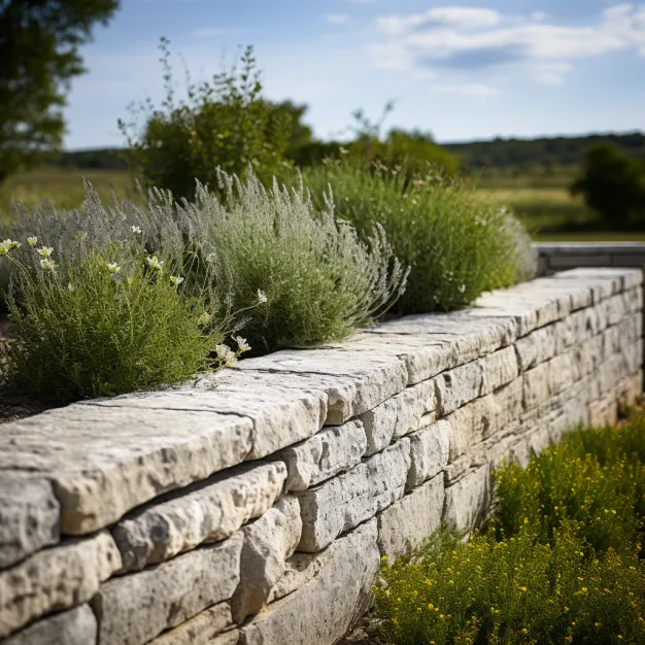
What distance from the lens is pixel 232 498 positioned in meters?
2.31

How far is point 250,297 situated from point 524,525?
5.17ft

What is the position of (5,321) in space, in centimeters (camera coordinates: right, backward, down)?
(-183, -478, 0)

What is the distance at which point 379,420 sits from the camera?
3.14 meters

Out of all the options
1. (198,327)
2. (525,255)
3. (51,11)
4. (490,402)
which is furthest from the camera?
(51,11)

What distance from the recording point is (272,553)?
249 centimetres

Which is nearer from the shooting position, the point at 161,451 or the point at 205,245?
the point at 161,451

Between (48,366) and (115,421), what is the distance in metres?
0.81

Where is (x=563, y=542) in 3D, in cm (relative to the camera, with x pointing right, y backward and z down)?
(96, -331, 88)

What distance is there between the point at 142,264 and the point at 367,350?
1.02 m

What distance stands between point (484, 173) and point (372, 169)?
4.54 feet

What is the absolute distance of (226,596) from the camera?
2.33 metres

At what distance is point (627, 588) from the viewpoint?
116 inches

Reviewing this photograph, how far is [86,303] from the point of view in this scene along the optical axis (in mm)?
3033

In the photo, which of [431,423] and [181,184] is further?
[181,184]

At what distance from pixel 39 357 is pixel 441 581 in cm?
169

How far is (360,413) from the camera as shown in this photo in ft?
9.88

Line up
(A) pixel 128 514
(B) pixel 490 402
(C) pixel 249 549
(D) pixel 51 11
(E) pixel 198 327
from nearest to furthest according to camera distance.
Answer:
(A) pixel 128 514, (C) pixel 249 549, (E) pixel 198 327, (B) pixel 490 402, (D) pixel 51 11

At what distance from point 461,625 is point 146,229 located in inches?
89.3

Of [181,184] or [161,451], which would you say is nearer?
[161,451]

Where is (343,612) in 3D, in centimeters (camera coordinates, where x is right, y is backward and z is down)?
(7, -293, 103)

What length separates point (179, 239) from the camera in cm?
362

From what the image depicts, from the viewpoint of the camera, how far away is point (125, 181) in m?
7.10
